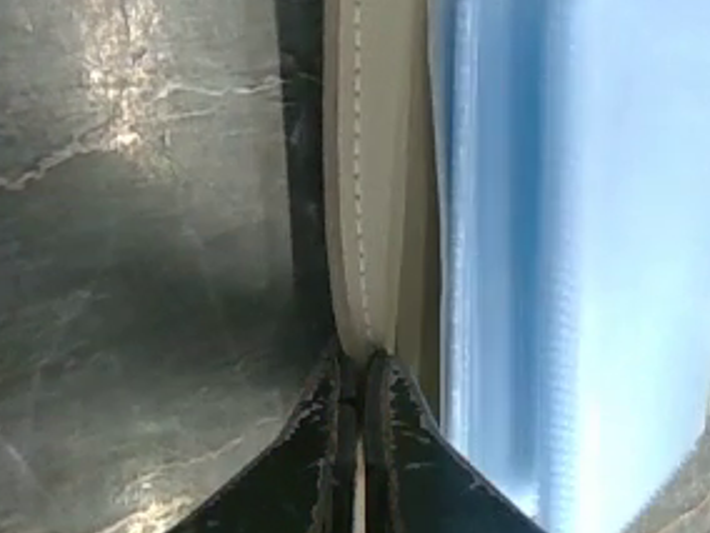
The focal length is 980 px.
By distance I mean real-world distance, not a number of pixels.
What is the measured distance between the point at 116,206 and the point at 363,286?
0.037 metres

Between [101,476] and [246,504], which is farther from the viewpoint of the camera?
[101,476]

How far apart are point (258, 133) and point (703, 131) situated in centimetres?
7.2

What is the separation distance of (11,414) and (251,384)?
0.035 m

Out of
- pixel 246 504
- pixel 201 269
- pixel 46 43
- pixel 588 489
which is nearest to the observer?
pixel 246 504

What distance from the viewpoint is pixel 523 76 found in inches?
5.22

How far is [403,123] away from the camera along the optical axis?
13.7 cm

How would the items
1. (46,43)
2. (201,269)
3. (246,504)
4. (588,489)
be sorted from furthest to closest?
1. (588,489)
2. (201,269)
3. (46,43)
4. (246,504)

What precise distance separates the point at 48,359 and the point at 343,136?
1.92 inches

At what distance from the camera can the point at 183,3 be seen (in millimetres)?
121

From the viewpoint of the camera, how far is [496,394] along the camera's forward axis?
0.505 feet

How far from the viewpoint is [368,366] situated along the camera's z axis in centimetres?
14.4

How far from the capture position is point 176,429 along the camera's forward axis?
144 mm

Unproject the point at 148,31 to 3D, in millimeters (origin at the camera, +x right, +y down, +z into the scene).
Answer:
(-25, -29, 120)

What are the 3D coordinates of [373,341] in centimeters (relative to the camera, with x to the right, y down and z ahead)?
(0.3, 1.1, 14.6)

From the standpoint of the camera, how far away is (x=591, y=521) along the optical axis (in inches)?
6.47

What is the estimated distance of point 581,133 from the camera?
135 millimetres

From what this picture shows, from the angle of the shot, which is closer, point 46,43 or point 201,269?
point 46,43

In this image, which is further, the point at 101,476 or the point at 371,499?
the point at 101,476

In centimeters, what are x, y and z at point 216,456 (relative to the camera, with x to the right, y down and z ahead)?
(-2.1, 2.9, 15.0)

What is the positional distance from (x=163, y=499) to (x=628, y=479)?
3.16 inches

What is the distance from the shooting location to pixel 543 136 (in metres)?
0.135
